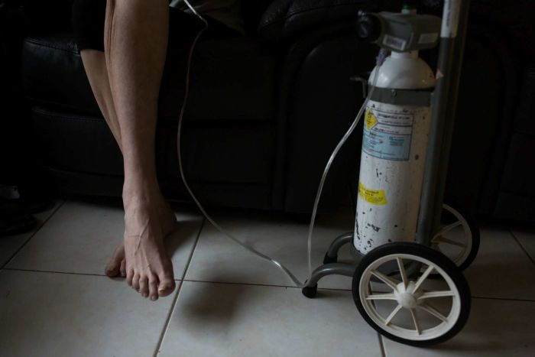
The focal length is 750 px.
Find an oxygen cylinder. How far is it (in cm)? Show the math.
Pixel: (393, 152)
Endpoints: (378, 245), (407, 53)
Size in pixels = sqrt((407 - 378)^2 + (245 - 53)^2) = 194 px
Physical size: about 34.0 cm
Distance from the camera = focal length * physical size / size in pixels = 750 * 34.0 / 194 = 131.4 cm
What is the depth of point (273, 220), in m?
1.73
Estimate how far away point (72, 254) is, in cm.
158.6
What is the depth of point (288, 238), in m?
1.65
